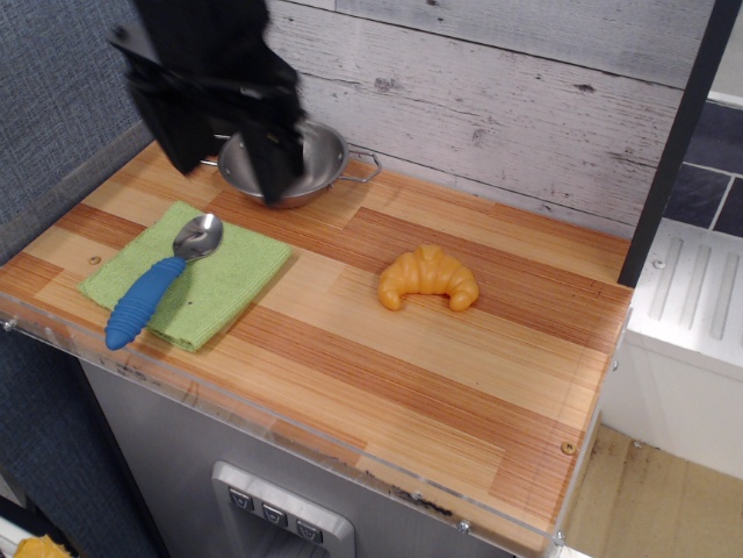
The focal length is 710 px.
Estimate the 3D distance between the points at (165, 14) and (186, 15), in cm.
0.9
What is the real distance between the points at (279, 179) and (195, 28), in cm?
7.1
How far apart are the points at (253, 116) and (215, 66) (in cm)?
2.6
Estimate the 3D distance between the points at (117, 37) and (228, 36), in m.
0.063
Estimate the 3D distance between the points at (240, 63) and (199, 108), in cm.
3.9
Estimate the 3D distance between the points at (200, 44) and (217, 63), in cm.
1.3
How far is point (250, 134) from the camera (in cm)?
29.1
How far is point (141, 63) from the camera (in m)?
0.321
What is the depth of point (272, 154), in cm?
29.7
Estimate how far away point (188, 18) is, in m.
0.269
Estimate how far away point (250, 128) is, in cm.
28.8
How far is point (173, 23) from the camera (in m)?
0.272
